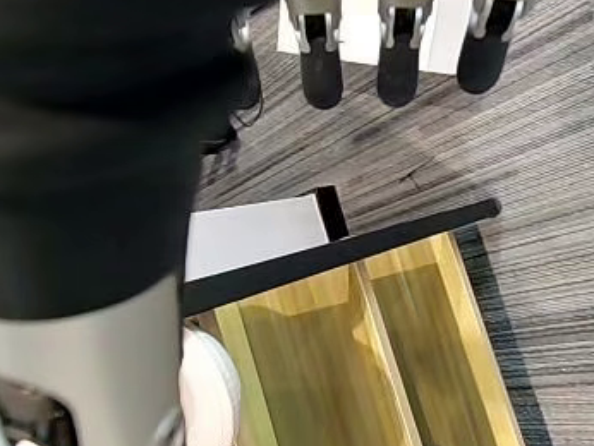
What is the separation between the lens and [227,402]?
1.180 feet

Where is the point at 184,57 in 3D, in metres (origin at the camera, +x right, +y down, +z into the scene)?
(-0.011, -0.016, 0.051)

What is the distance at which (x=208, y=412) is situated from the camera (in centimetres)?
37.3

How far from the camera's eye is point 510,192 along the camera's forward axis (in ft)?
2.252

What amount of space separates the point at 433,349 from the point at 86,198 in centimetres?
69.1

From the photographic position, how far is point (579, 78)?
1.993ft

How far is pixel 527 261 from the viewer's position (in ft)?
2.245

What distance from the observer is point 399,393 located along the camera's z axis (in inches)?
20.41

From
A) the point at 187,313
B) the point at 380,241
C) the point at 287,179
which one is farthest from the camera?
the point at 287,179

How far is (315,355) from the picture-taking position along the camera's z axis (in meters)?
0.581

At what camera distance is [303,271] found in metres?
0.443

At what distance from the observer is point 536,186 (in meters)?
0.662

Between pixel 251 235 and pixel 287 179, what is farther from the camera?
pixel 287 179

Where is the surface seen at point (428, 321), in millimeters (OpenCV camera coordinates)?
(172, 128, 689)

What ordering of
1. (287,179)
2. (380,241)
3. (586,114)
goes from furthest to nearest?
(287,179) → (586,114) → (380,241)

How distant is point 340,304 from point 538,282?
11.63 inches

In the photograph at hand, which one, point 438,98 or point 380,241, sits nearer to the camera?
point 380,241

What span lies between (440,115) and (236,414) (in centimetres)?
52.8

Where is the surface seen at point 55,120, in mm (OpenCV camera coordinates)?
(-20, -8, 44)

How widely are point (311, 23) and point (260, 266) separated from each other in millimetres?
281

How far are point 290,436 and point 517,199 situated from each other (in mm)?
407

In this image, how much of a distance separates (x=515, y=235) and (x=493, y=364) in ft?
0.549

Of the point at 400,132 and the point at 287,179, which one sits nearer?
the point at 400,132
